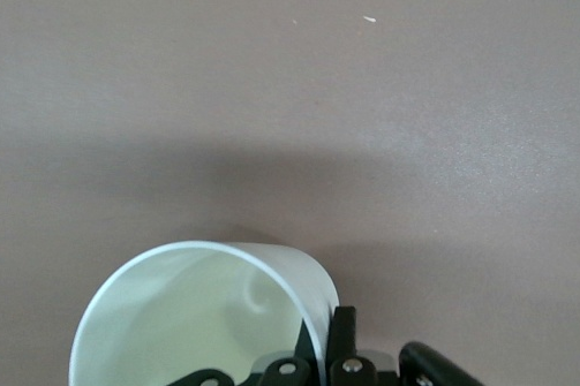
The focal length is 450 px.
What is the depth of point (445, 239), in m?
0.23
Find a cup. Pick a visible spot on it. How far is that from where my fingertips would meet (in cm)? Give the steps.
Where the fingertips would meet: pixel (328, 330), depth ≈ 16.4 cm
Cup: pixel (189, 307), depth ≈ 18.0 cm
Ahead = object depth - fingertip depth = 18.0 - 16.4 = 1.6 cm
Right of the fingertips ≈ -5.7 cm
Down from the fingertips ≈ -0.3 cm
Straight-line distance = sqrt(ahead^2 + right^2 + down^2) = sqrt(1.6^2 + (-5.7)^2 + (-0.3)^2) = 5.9 cm
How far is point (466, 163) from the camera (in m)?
0.23
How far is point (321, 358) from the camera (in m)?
0.13
